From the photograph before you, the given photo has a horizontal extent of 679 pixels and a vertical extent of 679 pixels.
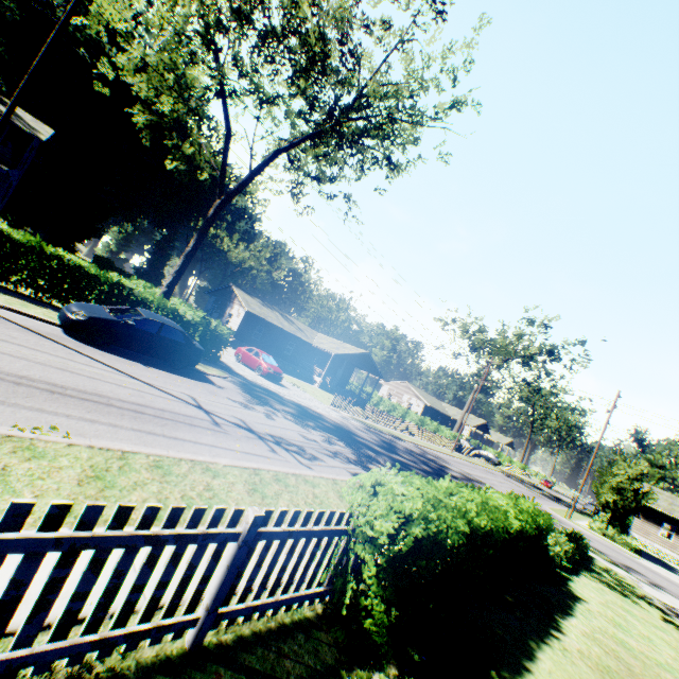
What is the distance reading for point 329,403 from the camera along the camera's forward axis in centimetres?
2902

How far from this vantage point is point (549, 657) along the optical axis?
579 centimetres

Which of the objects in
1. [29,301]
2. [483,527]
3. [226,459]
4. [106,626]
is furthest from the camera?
[29,301]

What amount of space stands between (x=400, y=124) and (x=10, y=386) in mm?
24784

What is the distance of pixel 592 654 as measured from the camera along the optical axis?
6.67 meters

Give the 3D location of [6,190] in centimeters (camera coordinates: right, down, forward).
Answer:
(-2734, -1225, 2791)

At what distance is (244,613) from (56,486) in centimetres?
271

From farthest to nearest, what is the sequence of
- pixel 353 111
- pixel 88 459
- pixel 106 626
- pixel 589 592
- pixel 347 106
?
1. pixel 353 111
2. pixel 347 106
3. pixel 589 592
4. pixel 88 459
5. pixel 106 626

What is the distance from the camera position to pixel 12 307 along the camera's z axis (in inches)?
428

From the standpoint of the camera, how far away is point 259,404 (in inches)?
579

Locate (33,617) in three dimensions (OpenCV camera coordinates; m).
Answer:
(-1.99, 1.81, 2.20)

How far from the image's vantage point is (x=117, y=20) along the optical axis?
45.2 ft

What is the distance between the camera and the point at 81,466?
4656 millimetres

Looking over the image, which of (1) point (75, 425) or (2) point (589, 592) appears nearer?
(1) point (75, 425)

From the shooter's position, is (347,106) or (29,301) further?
(347,106)

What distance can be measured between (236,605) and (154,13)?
74.8 ft

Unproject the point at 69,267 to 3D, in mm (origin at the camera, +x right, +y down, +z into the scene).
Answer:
(-11420, -3029, 14359)

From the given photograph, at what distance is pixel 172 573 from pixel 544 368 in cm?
5247

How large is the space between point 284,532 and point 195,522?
40.7 inches

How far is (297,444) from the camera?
11.5 meters

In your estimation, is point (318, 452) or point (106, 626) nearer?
point (106, 626)

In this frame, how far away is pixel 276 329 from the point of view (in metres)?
40.3

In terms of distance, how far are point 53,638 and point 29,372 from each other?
21.6 ft
